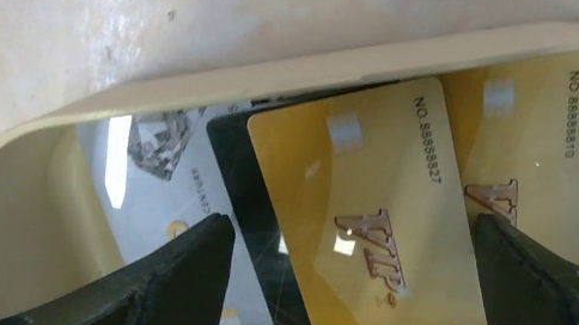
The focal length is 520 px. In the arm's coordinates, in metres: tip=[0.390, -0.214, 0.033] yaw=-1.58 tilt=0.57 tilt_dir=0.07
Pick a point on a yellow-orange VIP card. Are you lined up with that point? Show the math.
Yellow-orange VIP card: at (354, 149)
Spot straight below the gripper: (350, 223)
Gap right in the picture ≈ 0.002 m
Gap up in the picture ≈ 0.025 m
Picture right, in the arm's axes = (cos(yaw), sin(yaw)) = (cos(-1.58), sin(-1.58)) = (-0.009, -1.000)
Picture up, in the arm's axes = (-sin(yaw), cos(yaw)) = (1.000, -0.009)
Move = gap right * picture right + gap up * picture up = 0.002 * (-0.009, -1.000) + 0.025 * (1.000, -0.009) = (0.025, -0.002) m
Goal = tip + move = (0.390, -0.214) + (0.025, -0.002) = (0.415, -0.216) m
Distance to move = sqrt(0.025^2 + (-0.002)^2) = 0.025 m
Lined up (within 0.02 m)? 0.025 >= 0.02, so no
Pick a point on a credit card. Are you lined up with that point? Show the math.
Credit card: at (150, 157)
Spot straight below the gripper: (350, 223)
Gap right in the picture ≈ -0.058 m
Gap up in the picture ≈ 0.017 m
Picture right, in the arm's axes = (cos(yaw), sin(yaw)) = (cos(-1.58), sin(-1.58)) = (-0.009, -1.000)
Picture up, in the arm's axes = (-sin(yaw), cos(yaw)) = (1.000, -0.009)
Move = gap right * picture right + gap up * picture up = -0.058 * (-0.009, -1.000) + 0.017 * (1.000, -0.009) = (0.018, 0.058) m
Goal = tip + move = (0.390, -0.214) + (0.018, 0.058) = (0.408, -0.156) m
Distance to move = sqrt(0.018^2 + 0.058^2) = 0.061 m
Lined up (within 0.02 m)? 0.061 >= 0.02, so no
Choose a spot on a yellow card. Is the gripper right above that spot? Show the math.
Yellow card: at (519, 103)
Spot straight below the gripper: (350, 223)
Gap right in the picture ≈ 0.045 m
Gap up in the picture ≈ 0.035 m
Picture right, in the arm's axes = (cos(yaw), sin(yaw)) = (cos(-1.58), sin(-1.58)) = (-0.009, -1.000)
Picture up, in the arm's axes = (-sin(yaw), cos(yaw)) = (1.000, -0.009)
Move = gap right * picture right + gap up * picture up = 0.045 * (-0.009, -1.000) + 0.035 * (1.000, -0.009) = (0.035, -0.045) m
Goal = tip + move = (0.390, -0.214) + (0.035, -0.045) = (0.425, -0.259) m
Distance to move = sqrt(0.035^2 + (-0.045)^2) = 0.057 m
Lined up (within 0.02 m)? 0.057 >= 0.02, so no
